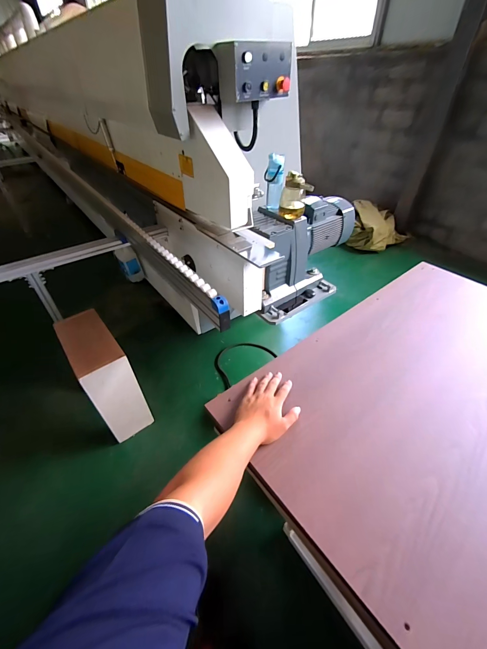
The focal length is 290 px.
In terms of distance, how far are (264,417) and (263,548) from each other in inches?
29.56

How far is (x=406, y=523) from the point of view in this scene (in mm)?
448

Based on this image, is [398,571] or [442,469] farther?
[442,469]

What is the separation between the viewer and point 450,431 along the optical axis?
1.783 ft

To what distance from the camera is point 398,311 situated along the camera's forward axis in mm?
812

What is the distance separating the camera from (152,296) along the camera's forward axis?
215.0 centimetres

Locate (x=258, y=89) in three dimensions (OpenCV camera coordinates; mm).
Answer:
(51, -824, 1001)

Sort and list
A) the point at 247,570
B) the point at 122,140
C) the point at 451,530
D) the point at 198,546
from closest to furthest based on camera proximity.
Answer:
the point at 198,546 < the point at 451,530 < the point at 247,570 < the point at 122,140

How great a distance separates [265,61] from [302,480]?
124.9 centimetres

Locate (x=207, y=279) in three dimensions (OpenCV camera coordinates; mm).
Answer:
(-172, -215, 1369)

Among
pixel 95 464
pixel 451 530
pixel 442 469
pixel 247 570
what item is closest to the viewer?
pixel 451 530

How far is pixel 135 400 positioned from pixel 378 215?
2488 millimetres

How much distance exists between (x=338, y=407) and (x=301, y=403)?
7.8 cm

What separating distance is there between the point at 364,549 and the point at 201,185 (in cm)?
123.7

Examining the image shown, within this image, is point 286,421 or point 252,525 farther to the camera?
point 252,525

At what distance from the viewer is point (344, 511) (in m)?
0.464

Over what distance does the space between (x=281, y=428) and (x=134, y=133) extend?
219.2 centimetres

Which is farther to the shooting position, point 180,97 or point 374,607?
point 180,97

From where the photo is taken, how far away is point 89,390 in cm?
116.3

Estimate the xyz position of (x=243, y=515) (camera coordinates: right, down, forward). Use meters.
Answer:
(0.001, 0.683, 1.022)

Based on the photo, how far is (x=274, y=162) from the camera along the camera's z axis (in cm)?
126.1

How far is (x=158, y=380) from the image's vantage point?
1.643 m

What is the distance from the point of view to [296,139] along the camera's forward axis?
1440 millimetres
